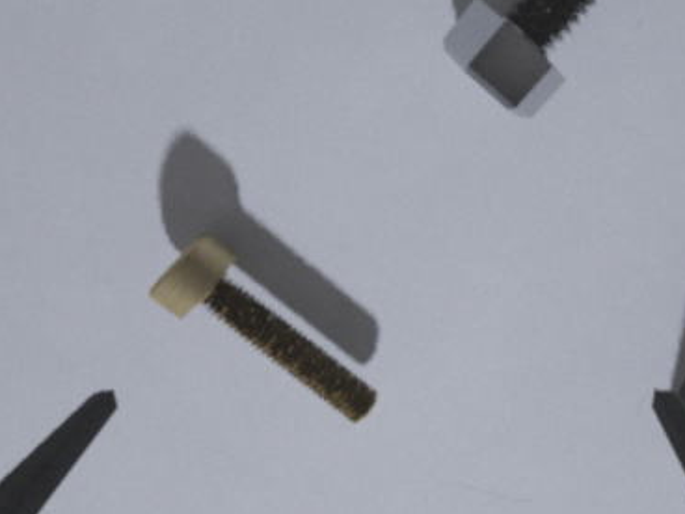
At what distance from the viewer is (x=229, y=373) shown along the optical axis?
200 mm

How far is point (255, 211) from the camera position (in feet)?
0.575

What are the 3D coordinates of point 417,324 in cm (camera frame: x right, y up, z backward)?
(2.4, -2.1, -18.2)

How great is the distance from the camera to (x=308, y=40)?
153mm

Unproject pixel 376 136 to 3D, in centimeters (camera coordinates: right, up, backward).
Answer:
(1.0, 3.3, -16.0)

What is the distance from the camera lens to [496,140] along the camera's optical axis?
0.155 metres

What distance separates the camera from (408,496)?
0.211 meters

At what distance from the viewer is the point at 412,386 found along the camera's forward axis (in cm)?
19.2

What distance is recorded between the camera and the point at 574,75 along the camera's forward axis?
0.474 ft

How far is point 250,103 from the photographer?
0.163 meters
